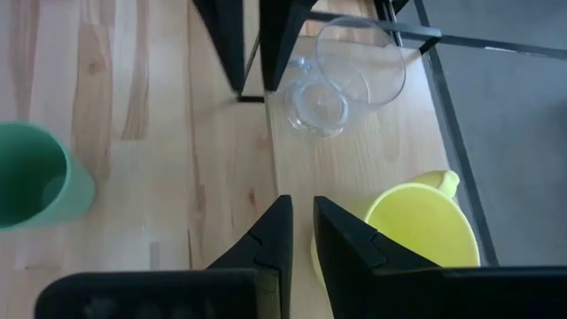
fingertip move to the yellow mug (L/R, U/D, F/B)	3.1 inches to the right, 1.9 inches down and 2.9 inches forward
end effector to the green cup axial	7.7 inches
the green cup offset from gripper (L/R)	10.9 inches to the left
